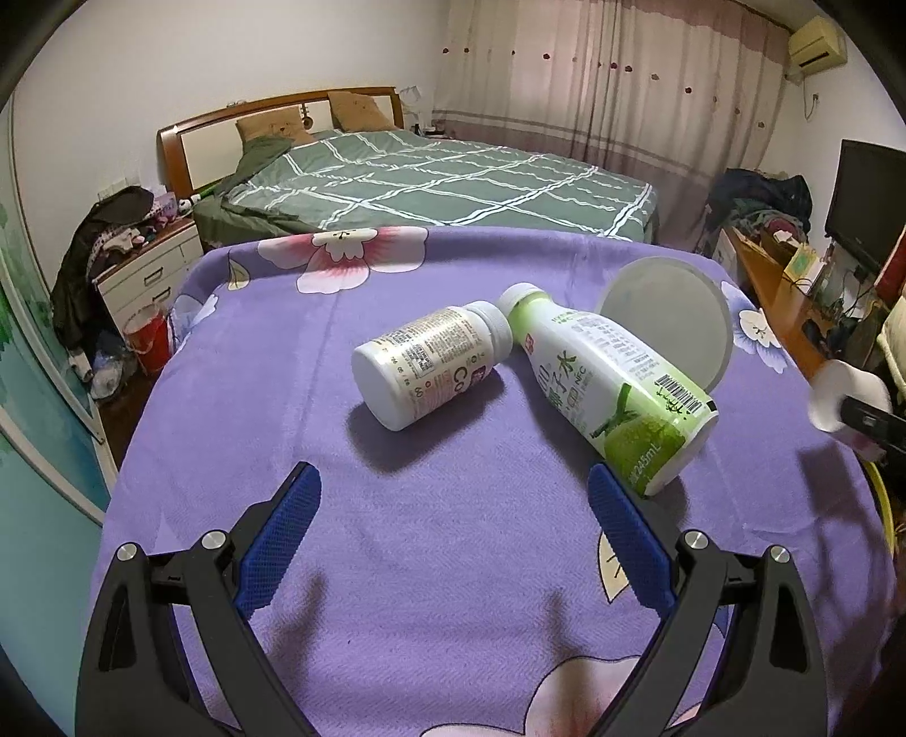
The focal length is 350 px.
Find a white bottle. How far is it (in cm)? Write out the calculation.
Position in the image: (431, 363)
Opposite edges: (414, 320), (453, 397)
Size in the image = sqrt((453 - 414)**2 + (397 - 320)**2) = 86 px
True size ~ 4.4 cm
Depth = focal length * true size / size in the image = 350 * 4.4 / 86 = 17.9 cm
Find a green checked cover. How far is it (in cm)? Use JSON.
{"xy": [453, 187], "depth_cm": 113.5}
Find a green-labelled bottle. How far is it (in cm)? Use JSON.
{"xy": [612, 386], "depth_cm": 14.8}
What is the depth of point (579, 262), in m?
0.322
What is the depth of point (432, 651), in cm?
10.6
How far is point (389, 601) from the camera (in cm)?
12.1
